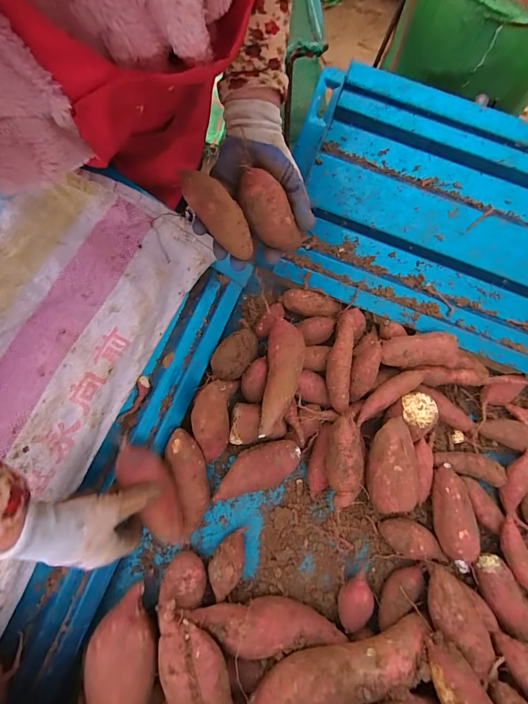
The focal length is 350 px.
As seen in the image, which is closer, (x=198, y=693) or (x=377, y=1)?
(x=198, y=693)

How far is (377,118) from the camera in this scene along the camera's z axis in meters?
0.500

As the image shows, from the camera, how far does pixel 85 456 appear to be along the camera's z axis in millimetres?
453

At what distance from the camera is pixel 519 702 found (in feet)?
1.191

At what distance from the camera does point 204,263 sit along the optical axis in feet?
1.593

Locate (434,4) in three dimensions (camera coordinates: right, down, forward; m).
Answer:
(0.326, -0.663, 0.664)

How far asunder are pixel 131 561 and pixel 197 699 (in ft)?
0.603

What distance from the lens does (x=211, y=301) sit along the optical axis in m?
0.524

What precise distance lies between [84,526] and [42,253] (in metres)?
0.302

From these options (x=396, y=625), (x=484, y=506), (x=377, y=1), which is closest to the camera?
(x=396, y=625)

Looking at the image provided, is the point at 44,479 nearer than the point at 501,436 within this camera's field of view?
Yes

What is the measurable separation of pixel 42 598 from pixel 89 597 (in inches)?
2.23

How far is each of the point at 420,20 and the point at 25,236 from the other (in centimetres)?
83.2

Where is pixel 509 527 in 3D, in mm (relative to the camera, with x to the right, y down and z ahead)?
(330, 235, 468)

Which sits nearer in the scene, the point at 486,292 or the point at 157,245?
the point at 157,245

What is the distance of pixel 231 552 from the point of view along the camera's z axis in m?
0.467

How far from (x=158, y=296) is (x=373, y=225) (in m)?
0.330

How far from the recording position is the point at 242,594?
0.483 m

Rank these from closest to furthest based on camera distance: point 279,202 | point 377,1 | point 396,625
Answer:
point 279,202
point 396,625
point 377,1

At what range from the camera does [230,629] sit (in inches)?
16.76

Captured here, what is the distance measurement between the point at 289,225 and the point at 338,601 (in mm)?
496

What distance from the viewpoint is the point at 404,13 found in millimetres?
728

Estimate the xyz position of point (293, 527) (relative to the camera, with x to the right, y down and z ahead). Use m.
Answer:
(0.042, 0.253, 0.502)
